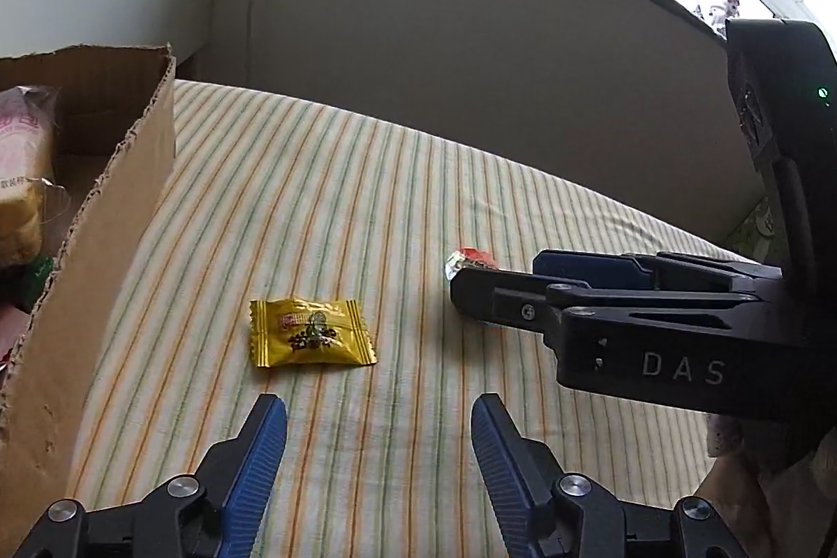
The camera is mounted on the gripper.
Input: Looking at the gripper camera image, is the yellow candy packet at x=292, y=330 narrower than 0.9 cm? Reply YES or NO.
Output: NO
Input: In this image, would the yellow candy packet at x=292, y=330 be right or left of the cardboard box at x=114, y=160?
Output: right
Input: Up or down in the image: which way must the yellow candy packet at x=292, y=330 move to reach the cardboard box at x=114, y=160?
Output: up
